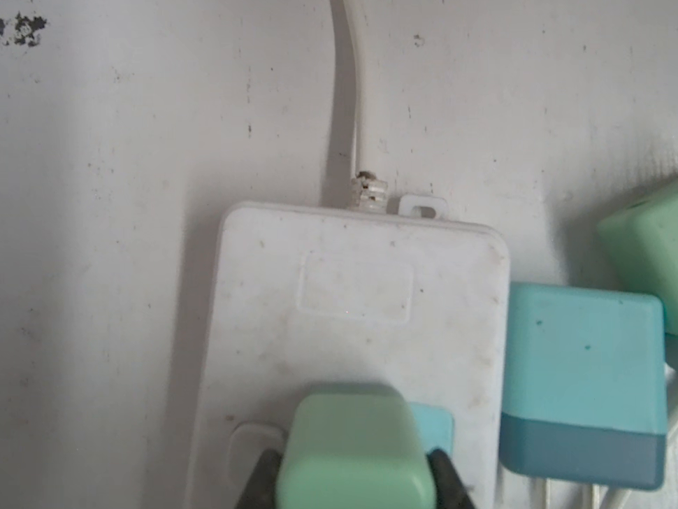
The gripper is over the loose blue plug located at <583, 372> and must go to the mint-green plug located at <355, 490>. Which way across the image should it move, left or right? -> Left.
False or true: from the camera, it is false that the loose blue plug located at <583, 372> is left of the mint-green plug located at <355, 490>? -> True.
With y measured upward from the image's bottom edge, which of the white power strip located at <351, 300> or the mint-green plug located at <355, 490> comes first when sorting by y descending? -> The white power strip.
